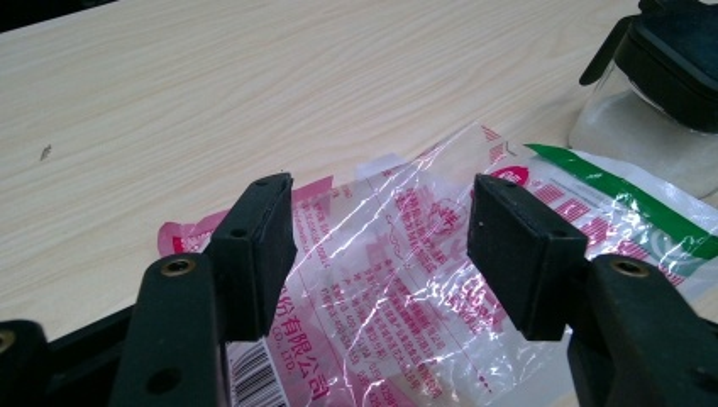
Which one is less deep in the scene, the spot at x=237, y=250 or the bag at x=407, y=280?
the spot at x=237, y=250
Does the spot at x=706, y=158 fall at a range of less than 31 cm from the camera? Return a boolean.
true
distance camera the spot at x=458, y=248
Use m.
about 0.159 m
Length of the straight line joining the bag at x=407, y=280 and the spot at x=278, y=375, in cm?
about 6.4 cm
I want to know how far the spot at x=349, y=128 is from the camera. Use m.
about 0.272 m
